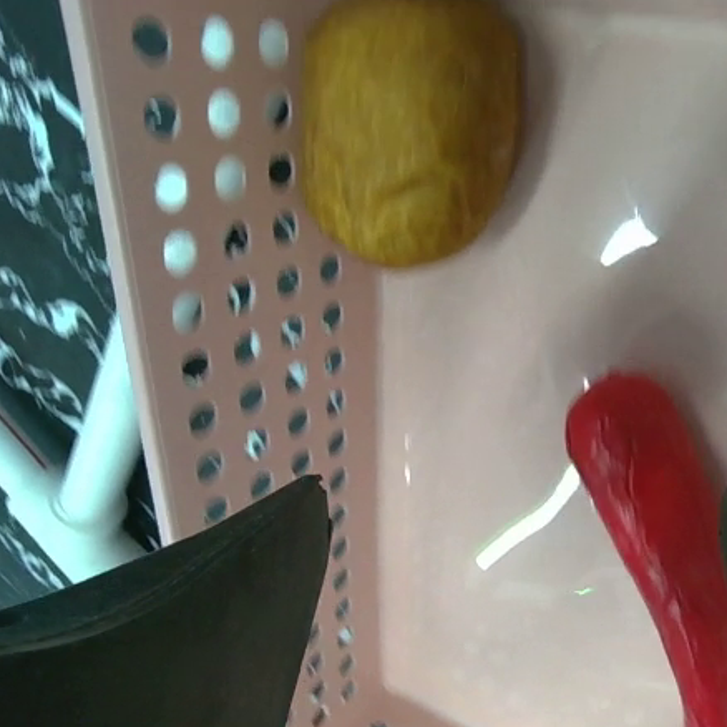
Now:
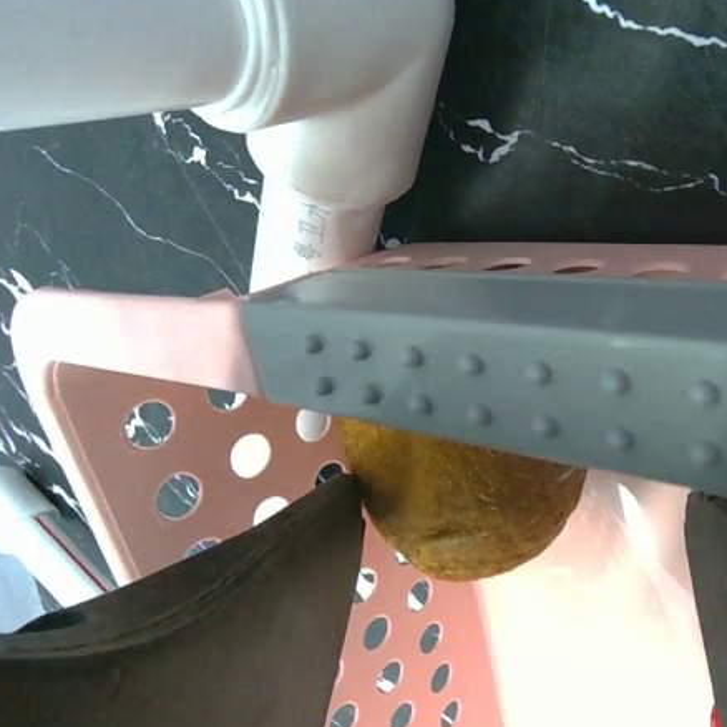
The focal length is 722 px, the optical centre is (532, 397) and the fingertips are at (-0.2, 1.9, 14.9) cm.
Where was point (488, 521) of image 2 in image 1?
[448, 171]
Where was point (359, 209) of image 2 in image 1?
out of view
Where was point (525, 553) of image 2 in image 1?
[462, 228]
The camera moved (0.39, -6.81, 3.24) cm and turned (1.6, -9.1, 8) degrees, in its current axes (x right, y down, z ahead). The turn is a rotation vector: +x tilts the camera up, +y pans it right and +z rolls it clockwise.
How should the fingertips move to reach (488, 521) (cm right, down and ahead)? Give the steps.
Same point in image 1: (448, 171)
Lens distortion: small
Corrected for the turn = (448, 171) rotated by (-1.6, 9.1, -8) degrees = (534, 201)
Shift in y = 201 − 521 = -320 px
Pixels from centre = 201 − 397 = -196 px
Depth = (focal length × move down − pixels from centre × move ahead) / shift = (722 × (-6.81) − (-196) × 3.24) / (-320) = (-4916.82 − (-635.04)) / (-320) = -4281.78 / (-320) = 13.4 cm
Right of the camera = (x − centre x) × depth / focal length = (488 − 532) × 13.4 / 722 = -0.8 cm
Down from the camera = (y − centre y) × depth / focal length = (521 − 397) × 13.4 / 722 = 2.3 cm
From the fingertips = (right, down, depth) − fingertips = (-0.8, 2.3, 13.4) − (-0.2, 1.9, 14.9) = (-0.6, 0.4, -1.5) cm
Would closing now pinch that exact spot? yes
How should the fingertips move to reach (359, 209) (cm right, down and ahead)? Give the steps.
Same point in image 1: out of view, so can't triangulate
Estimated depth ≈ 13.4 cm
Right of the camera = (x − centre x) × depth / focal length = (359 − 532) × 13.4 / 722 = -3.2 cm
Down from the camera = (y − centre y) × depth / focal length = (209 − 397) × 13.4 / 722 = -3.5 cm
From the fingertips = (right, down, depth) − fingertips = (-3.2, -3.5, 13.4) − (-0.2, 1.9, 14.9) = (-3.0, -5.4, -1.5) cm
Would closing now pinch that exact spot? no
